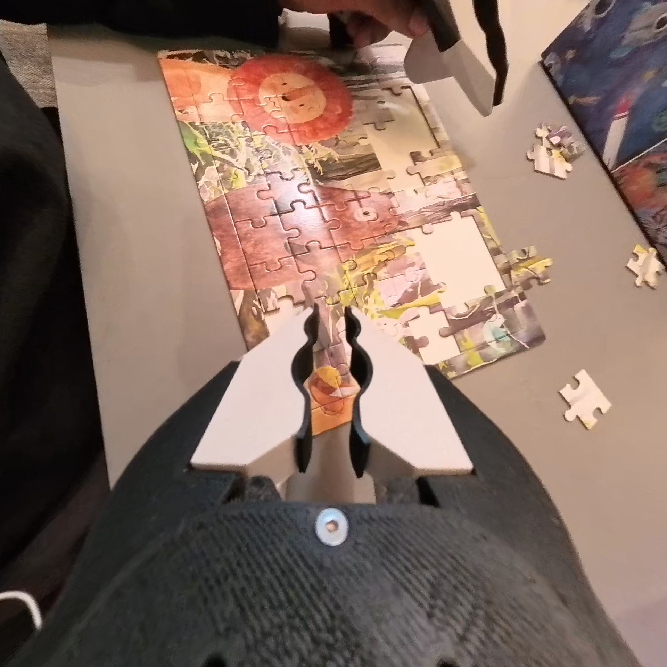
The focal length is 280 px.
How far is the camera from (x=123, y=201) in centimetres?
18.3

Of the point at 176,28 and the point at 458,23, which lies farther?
the point at 176,28

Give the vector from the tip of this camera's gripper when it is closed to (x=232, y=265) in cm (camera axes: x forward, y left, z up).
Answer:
(3.4, 6.7, 3.1)

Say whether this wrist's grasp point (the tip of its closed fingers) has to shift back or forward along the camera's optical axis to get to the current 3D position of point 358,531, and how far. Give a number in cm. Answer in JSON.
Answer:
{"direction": "back", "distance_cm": 10.3}

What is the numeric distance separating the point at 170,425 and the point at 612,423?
0.296 meters

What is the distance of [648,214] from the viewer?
0.868 ft

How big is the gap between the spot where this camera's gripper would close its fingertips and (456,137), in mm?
222

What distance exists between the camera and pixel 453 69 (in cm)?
19.9

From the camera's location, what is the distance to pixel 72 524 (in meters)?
0.155

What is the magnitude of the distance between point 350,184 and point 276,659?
24.3 cm

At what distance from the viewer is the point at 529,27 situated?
315 millimetres

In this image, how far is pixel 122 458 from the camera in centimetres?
15.1

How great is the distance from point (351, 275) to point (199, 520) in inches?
6.78

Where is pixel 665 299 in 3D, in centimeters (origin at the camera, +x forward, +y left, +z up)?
(25.6, -30.3, 3.1)

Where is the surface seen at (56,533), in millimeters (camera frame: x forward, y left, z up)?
(154, 153, -110)

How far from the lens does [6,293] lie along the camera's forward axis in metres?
0.134

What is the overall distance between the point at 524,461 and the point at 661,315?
1.032 feet

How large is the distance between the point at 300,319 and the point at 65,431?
0.472ft

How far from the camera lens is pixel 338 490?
16.7 cm

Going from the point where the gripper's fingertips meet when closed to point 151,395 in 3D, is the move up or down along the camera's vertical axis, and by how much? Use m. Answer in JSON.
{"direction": "down", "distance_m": 0.050}

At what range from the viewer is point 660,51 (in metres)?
0.238

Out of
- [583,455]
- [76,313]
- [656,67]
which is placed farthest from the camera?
[656,67]

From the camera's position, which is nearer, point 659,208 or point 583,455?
point 583,455

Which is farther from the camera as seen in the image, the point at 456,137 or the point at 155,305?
the point at 456,137

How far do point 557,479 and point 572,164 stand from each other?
291 millimetres

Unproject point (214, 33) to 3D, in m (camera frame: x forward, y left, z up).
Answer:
(0.224, 0.095, 0.240)

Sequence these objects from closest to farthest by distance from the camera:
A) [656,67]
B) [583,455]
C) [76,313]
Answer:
1. [76,313]
2. [583,455]
3. [656,67]
